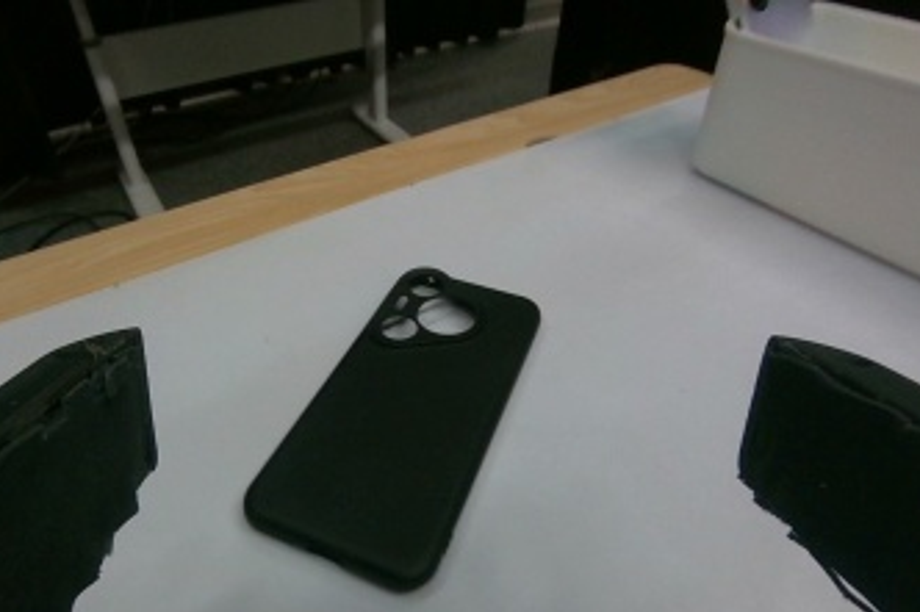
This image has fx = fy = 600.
**Question:** How much is the width of the black case @ [400, 427]?
A) 74mm
B) 155mm
C) 107mm
D) 225mm
**Answer:** A)

**Question:** What is the depth value of the black case @ [400, 427]?
A) 249mm
B) 175mm
**Answer:** A)

